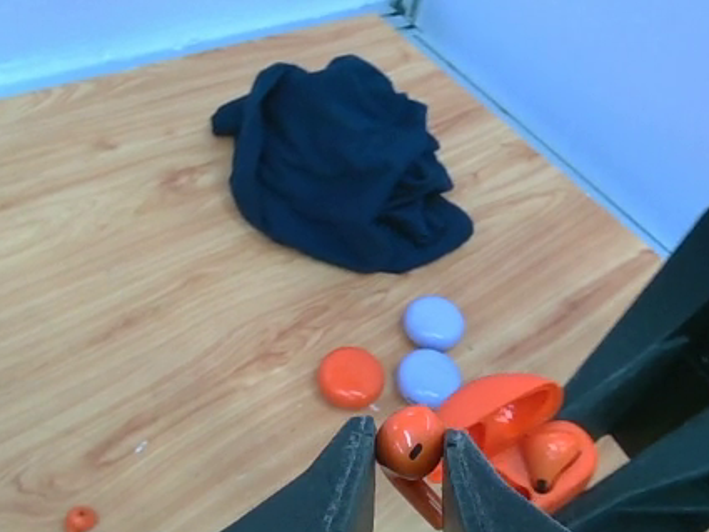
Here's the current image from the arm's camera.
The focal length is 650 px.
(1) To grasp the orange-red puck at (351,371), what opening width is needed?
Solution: Approximately 4.8 centimetres
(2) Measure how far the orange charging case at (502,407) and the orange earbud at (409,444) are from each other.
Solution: Approximately 5.1 centimetres
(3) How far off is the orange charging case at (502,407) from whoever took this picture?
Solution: Approximately 18.1 centimetres
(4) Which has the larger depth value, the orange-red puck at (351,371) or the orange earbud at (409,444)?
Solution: The orange-red puck
